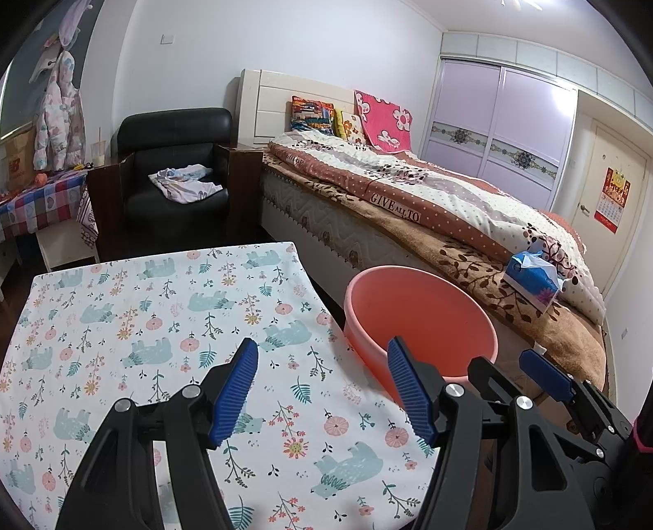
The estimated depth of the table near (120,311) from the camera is 25.2 cm.
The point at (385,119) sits 215.2 cm from the camera.
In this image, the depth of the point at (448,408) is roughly 6.6 cm.
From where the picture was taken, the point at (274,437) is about 17.8 cm away.
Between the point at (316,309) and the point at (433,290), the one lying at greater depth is the point at (433,290).
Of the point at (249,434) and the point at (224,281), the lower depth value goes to the point at (249,434).
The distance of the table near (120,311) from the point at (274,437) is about 25.9 cm.
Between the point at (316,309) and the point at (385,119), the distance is 242.9 cm.
